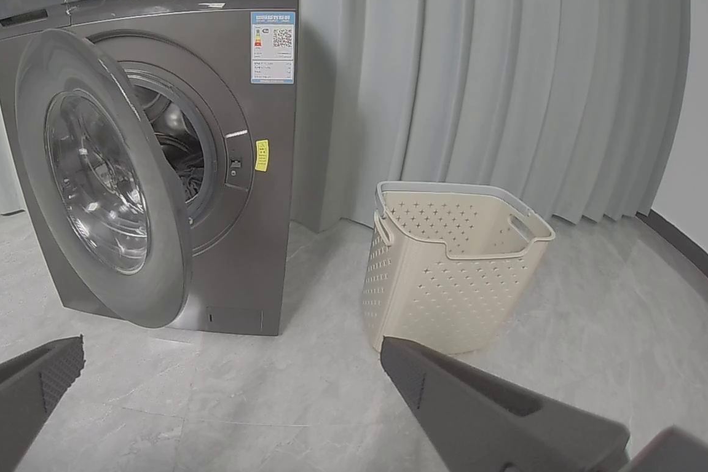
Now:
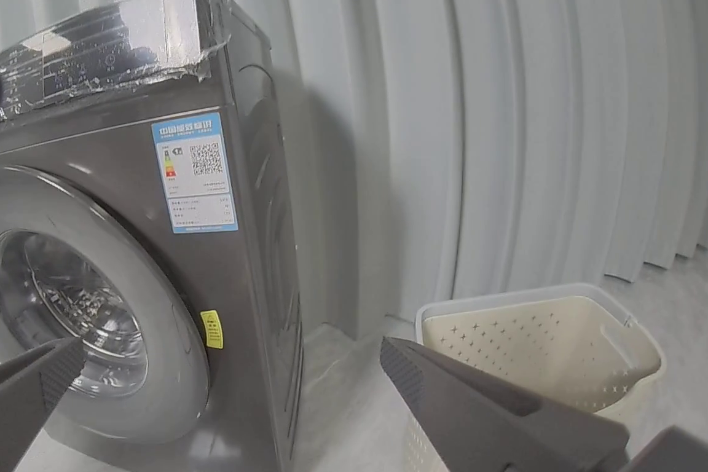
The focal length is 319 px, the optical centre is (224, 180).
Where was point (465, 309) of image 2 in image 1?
[410, 189]
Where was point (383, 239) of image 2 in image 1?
[346, 150]
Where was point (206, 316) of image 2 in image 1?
[260, 144]
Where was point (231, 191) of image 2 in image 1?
[294, 62]
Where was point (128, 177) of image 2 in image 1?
[226, 43]
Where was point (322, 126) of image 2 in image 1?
[312, 54]
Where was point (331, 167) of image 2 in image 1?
[314, 87]
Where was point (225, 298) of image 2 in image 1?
[278, 132]
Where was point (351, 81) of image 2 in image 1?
[340, 22]
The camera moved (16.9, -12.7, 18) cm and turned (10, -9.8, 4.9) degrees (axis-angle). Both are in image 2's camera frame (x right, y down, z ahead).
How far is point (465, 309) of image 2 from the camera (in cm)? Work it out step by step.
Match in image 1: (410, 189)
Lens distortion: too large to triangulate
Estimated depth ≈ 45.6 cm
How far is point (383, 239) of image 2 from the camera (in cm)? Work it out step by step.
Match in image 1: (346, 150)
Lens distortion: too large to triangulate
Estimated depth ≈ 81.0 cm
